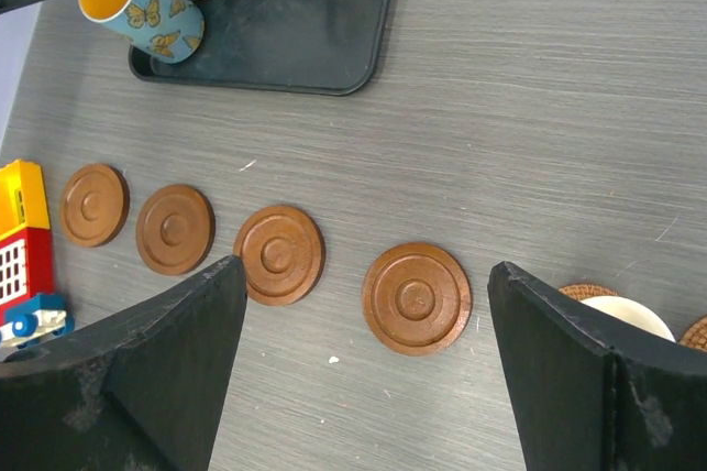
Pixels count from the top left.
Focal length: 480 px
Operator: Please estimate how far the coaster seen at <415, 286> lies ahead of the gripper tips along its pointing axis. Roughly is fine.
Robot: 0.16 metres
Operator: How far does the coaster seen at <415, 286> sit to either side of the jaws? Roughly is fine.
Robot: right by 0.04 metres
